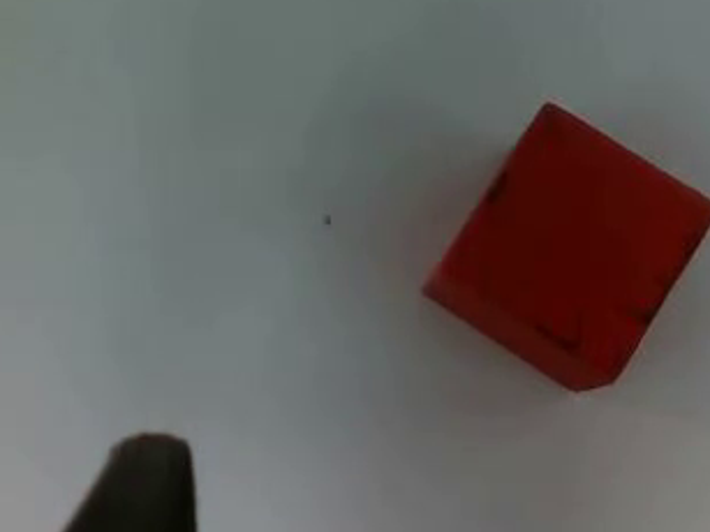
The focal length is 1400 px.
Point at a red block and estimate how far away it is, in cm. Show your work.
Location: (574, 246)
Endpoints: (485, 193), (661, 308)
Apparent size = √((661 − 485)² + (308 − 193)²) = 210 px
Real size ≈ 4.9 cm
Depth = focal length × real size / apparent size = 1400 × 4.9 / 210 = 32.7 cm
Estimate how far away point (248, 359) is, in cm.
38.7
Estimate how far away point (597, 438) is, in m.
0.380
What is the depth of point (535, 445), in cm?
38.0
